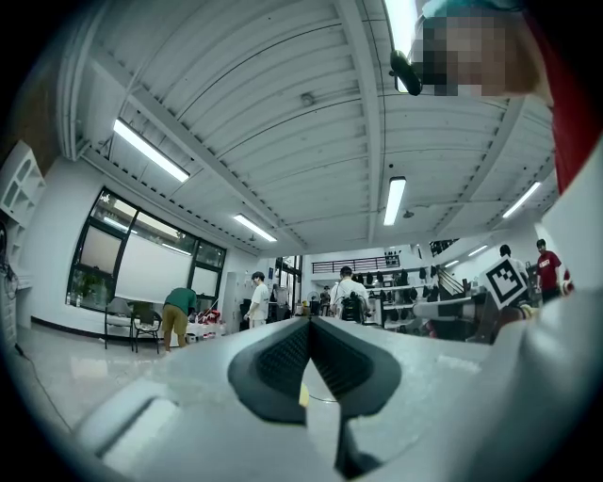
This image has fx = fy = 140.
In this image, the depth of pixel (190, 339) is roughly 2.1 metres.
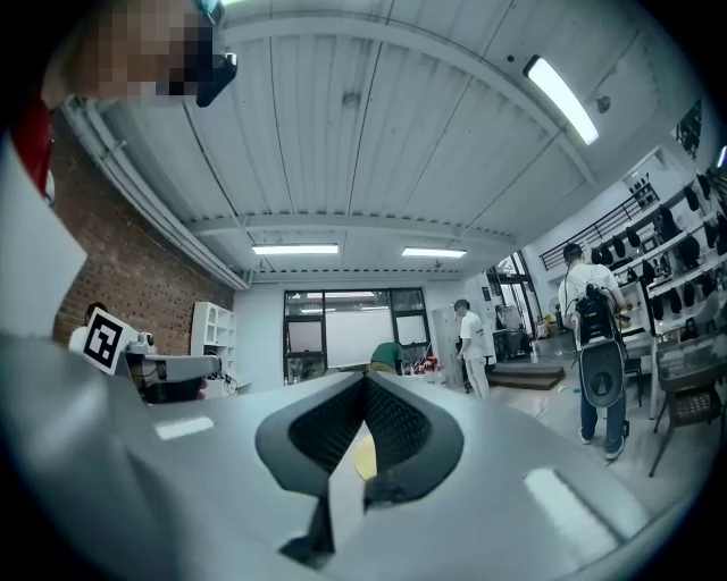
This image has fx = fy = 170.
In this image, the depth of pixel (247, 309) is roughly 3.3 metres.
